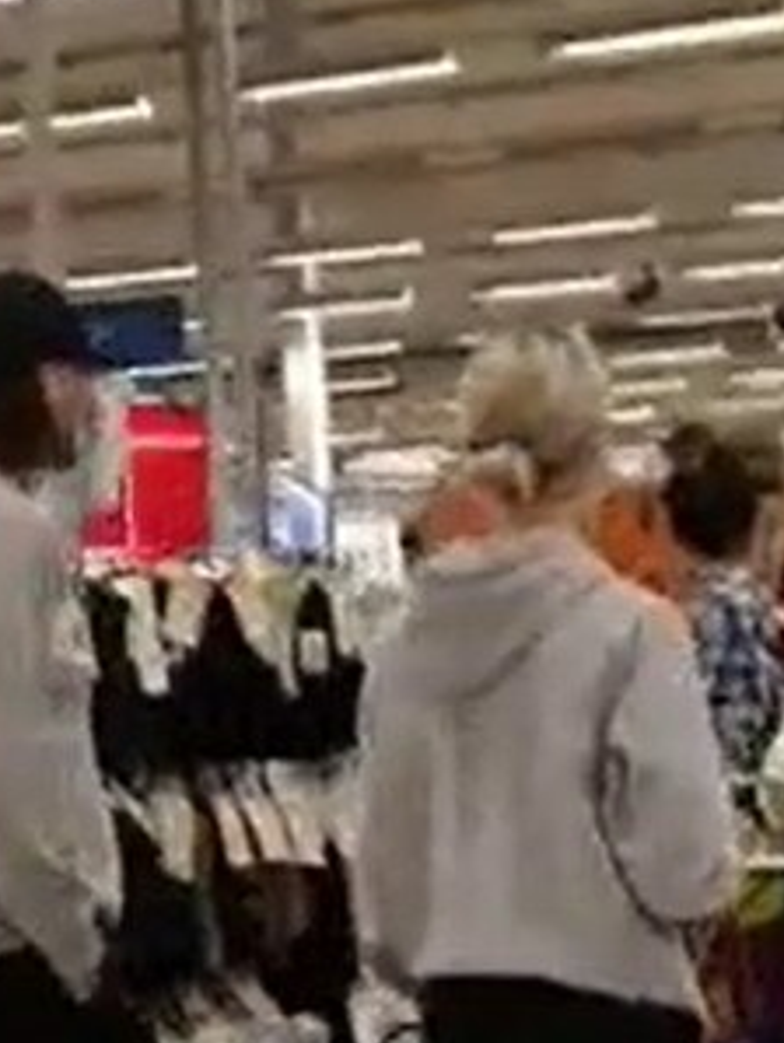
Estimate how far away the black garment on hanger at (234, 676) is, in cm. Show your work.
Endpoints: (216, 584), (249, 762)
Physical size ≈ 25.8 cm
Size in the image = √((249 - 216)² + (762 - 584)²) = 181 px
Focal length ≈ 3900 px
Depth = focal length · physical size / size in the image = 3900 · 25.8 / 181 = 555.9 cm
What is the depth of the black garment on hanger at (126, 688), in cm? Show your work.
Endpoints: (113, 580), (127, 789)
Physical size ≈ 28.7 cm
Size in the image = √((127 - 113)² + (789 - 580)²) = 209 px
Depth = focal length · physical size / size in the image = 3900 · 28.7 / 209 = 535.6 cm
